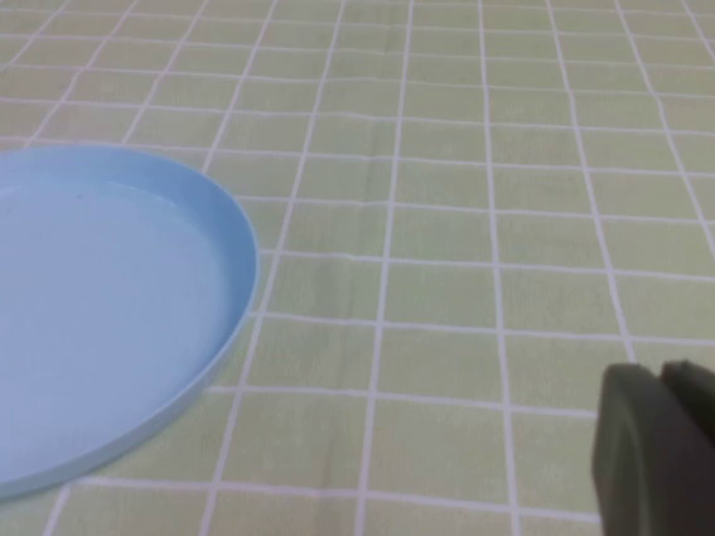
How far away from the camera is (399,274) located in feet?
1.123

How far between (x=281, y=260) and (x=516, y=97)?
197 millimetres

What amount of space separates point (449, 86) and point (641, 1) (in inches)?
7.77

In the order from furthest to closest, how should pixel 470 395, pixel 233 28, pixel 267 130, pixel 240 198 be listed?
pixel 233 28, pixel 267 130, pixel 240 198, pixel 470 395

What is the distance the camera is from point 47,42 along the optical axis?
518 millimetres

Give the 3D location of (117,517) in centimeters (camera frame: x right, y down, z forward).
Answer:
(-7.9, 8.2, 25.4)

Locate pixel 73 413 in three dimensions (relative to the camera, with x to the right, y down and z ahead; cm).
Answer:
(-10.4, 5.3, 28.4)

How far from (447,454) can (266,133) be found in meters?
0.230

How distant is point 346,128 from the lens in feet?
1.431

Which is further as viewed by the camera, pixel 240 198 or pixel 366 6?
pixel 366 6

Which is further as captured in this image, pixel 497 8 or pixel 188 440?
pixel 497 8

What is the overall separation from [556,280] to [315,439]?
13.4 centimetres

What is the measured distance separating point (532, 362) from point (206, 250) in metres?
0.153

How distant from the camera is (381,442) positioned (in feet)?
0.903

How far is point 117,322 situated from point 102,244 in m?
0.052

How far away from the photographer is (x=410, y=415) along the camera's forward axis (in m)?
0.284

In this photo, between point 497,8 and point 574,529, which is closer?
point 574,529

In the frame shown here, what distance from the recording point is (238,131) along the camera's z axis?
43.3cm

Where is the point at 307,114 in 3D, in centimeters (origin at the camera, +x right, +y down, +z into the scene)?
(-2.9, -8.9, 44.7)

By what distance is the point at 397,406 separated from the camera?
0.287 metres

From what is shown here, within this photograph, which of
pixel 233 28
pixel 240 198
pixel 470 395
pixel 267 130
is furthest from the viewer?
pixel 233 28

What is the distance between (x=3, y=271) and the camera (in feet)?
1.119

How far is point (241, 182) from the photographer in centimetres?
39.6
